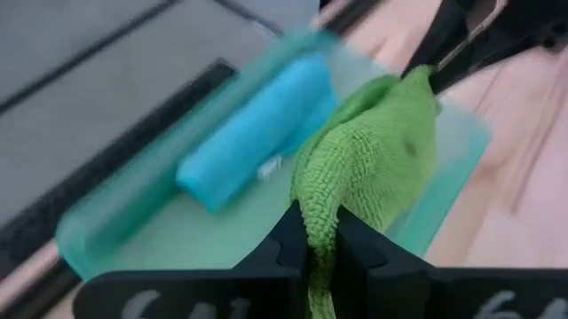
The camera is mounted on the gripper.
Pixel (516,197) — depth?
roughly 282 mm

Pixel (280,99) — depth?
roughly 256 mm

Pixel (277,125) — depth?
roughly 253 mm

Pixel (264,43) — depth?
roughly 1390 mm

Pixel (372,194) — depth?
roughly 125 mm

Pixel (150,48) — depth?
roughly 1326 mm

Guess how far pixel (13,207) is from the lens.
roughly 933 mm

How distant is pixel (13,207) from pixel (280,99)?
roughly 1136 mm

